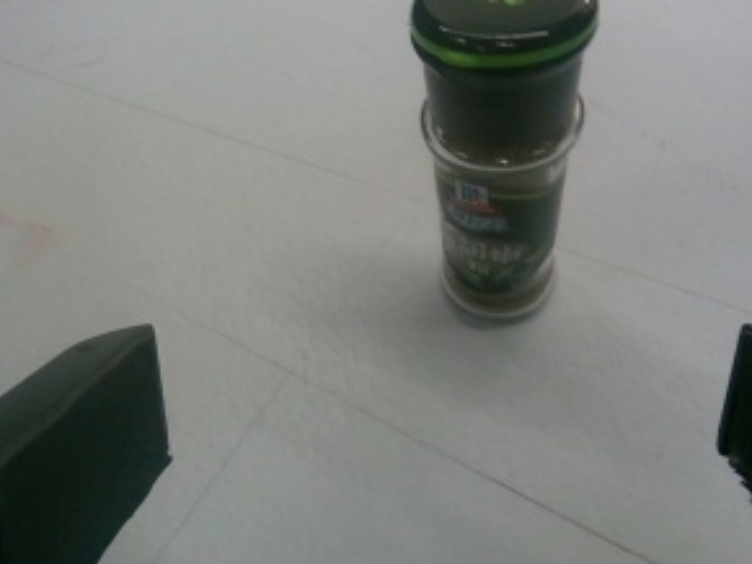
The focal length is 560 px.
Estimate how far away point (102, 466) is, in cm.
7.3
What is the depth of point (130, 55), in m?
0.343
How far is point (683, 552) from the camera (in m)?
0.157
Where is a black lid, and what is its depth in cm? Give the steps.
Pixel: (471, 32)
Endpoints: (412, 34), (593, 34)
Size in pixels = 593 - 412 = 181 px
True size ≈ 3.8 cm
Distance from the camera = focal length × true size / size in pixels = 560 × 3.8 / 181 = 11.8 cm
